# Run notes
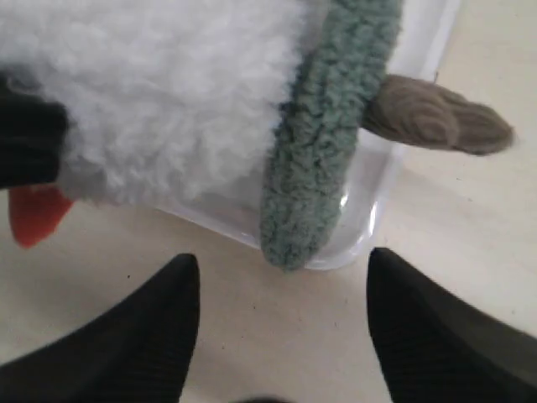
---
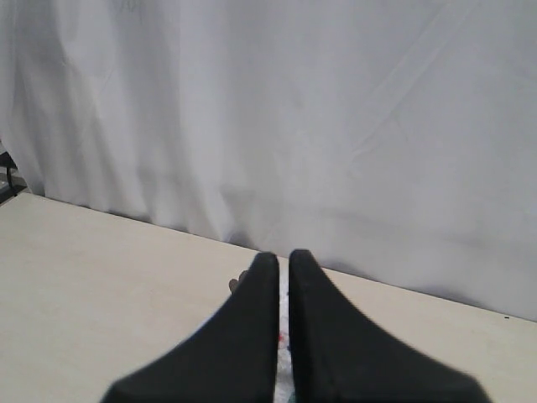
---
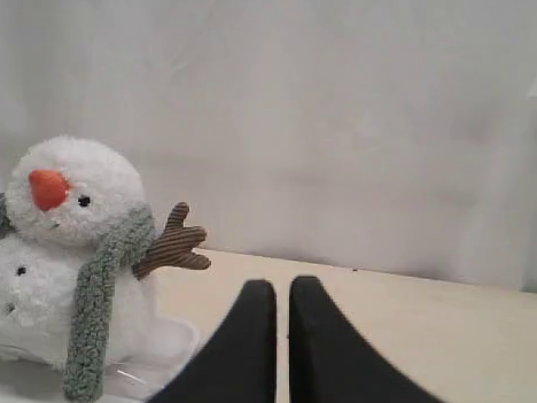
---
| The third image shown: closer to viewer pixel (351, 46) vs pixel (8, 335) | pixel (8, 335) |
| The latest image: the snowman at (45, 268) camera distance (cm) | 42 |
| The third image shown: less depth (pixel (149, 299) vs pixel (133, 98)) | pixel (149, 299) |
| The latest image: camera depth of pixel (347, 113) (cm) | 69 |
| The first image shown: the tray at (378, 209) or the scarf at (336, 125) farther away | tray |
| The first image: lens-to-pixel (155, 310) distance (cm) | 8 |
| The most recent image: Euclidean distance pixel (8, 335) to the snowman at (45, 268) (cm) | 6 |
